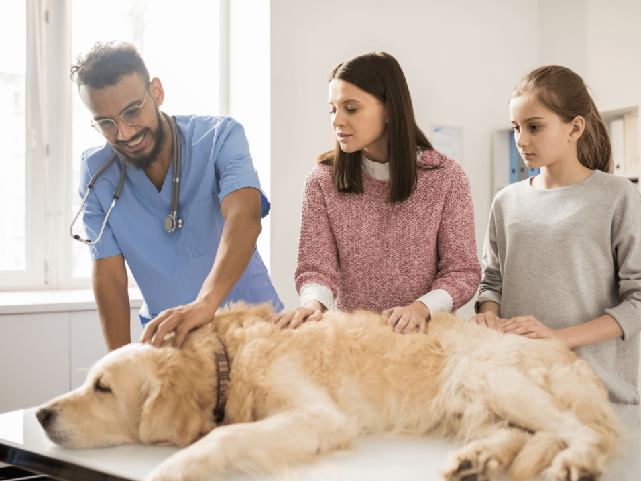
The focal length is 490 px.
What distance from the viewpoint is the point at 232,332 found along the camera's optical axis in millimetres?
1139

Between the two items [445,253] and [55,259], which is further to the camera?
[55,259]

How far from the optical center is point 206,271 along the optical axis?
1715mm

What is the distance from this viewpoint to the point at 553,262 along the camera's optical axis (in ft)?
4.84

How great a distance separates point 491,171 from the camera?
4303 millimetres

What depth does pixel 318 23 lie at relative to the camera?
3.38 meters

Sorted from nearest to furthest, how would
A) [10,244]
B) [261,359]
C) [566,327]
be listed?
[261,359] → [566,327] → [10,244]

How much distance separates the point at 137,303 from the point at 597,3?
13.9ft

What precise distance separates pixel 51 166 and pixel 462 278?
9.54ft

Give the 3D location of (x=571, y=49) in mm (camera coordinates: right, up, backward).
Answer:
(2165, 1642, -4243)

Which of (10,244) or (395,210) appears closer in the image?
(395,210)

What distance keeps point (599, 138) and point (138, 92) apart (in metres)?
1.45

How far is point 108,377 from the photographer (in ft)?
3.26

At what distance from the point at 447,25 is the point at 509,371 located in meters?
3.68

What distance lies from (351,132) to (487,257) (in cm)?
68

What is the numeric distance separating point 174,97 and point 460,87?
2314 mm

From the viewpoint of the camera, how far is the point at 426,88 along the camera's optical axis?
3.96 metres

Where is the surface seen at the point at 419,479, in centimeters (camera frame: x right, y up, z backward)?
(16, -39, -81)

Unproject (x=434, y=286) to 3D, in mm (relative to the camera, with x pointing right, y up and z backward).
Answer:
(344, -137, -1483)

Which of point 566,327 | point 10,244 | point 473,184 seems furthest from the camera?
point 473,184

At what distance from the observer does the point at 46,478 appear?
1.59 m

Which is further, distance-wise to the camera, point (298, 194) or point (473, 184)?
point (473, 184)

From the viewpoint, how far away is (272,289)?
182 centimetres
